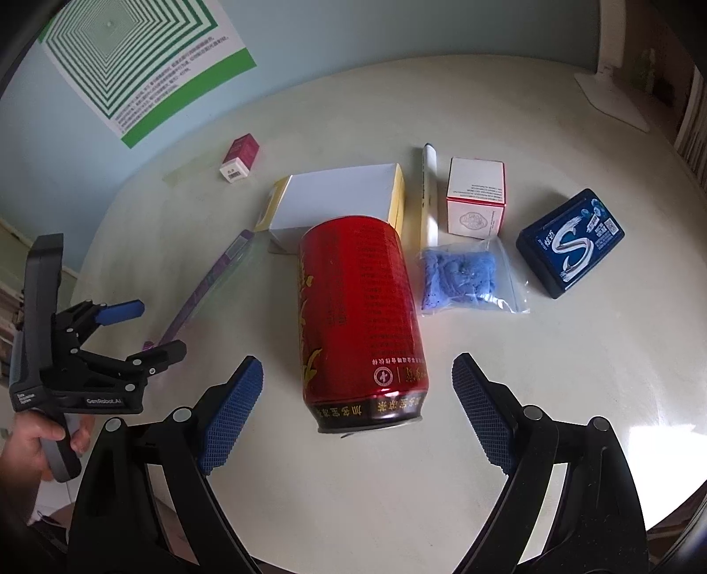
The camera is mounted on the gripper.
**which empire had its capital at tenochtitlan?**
the aztec empire

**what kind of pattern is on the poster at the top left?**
it has green and white shapes nested inside each other, like concentric outlines.

**The white-and-red box located at 475,198 nearer to the lens than the white marker located at 428,194?**
yes

**Can you estimate how far the red drink can located at 358,318 is from the purple package located at 199,296? I need it in centimeters. A rough figure will do. Reply in plain English.**
~20 cm

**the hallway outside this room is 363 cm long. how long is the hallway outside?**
the hallway is 363 cm long.

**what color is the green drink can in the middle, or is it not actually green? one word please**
red

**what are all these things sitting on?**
they're on a pale tabletop with a rounded edge.

**How much distance separates the camera from the maroon small box located at 241,157? I need it in centimeters. A rough figure will do. Reply in plain English.**
The camera is 29 cm from the maroon small box located at 241,157.

